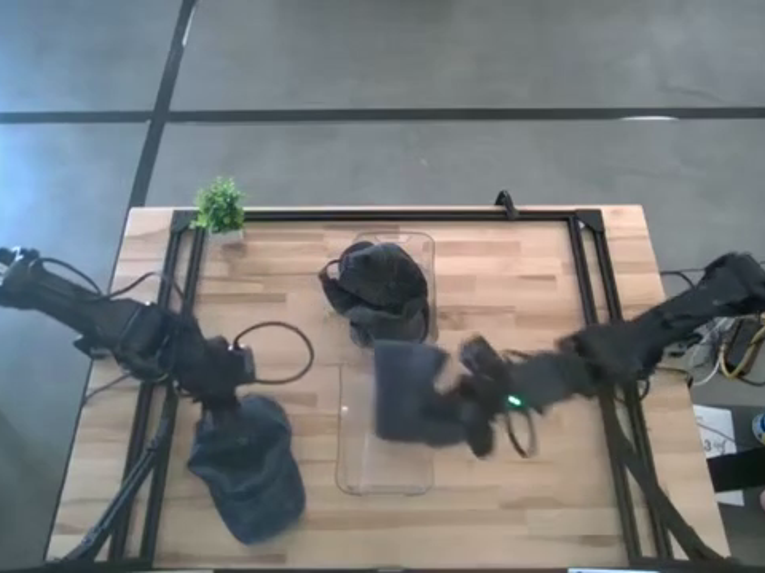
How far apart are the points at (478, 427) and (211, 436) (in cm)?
38.2
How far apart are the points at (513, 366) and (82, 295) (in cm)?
58.2
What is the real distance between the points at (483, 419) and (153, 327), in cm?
43.5
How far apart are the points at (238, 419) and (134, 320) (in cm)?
27.1
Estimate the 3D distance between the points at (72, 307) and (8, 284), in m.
0.093
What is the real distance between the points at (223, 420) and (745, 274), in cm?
75.3
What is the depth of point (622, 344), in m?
0.629
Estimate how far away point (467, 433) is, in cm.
61.2
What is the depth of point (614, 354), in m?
0.624
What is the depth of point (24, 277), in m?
0.672
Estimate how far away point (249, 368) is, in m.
0.767
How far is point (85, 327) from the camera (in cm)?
82.6
